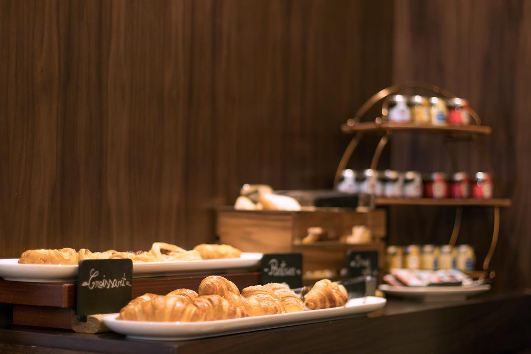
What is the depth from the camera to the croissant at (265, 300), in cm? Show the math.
Edge pixels: (243, 302), (281, 302)
Physical span across the line of sight: about 8.1 cm
Apparent span = 281 - 243 = 38 px
Focal length: about 690 px
Depth = focal length * physical span / apparent span = 690 * 8.1 / 38 = 147.1 cm
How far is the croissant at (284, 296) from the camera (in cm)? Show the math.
Edge pixels: (263, 285), (304, 309)
Physical span across the line of sight: about 10.8 cm
Apparent span = sqrt((304 - 263)^2 + (309 - 285)^2) = 48 px
Depth = focal length * physical span / apparent span = 690 * 10.8 / 48 = 155.3 cm
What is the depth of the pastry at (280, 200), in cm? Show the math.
Edge pixels: (258, 200), (300, 204)
Physical span across the line of sight: about 13.0 cm
Apparent span = sqrt((300 - 258)^2 + (204 - 200)^2) = 42 px
Depth = focal length * physical span / apparent span = 690 * 13.0 / 42 = 213.6 cm
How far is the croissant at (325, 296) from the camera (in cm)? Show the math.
Edge pixels: (304, 296), (347, 291)
Physical span across the line of sight: about 10.2 cm
Apparent span = sqrt((347 - 304)^2 + (296 - 291)^2) = 43 px
Depth = focal length * physical span / apparent span = 690 * 10.2 / 43 = 163.7 cm
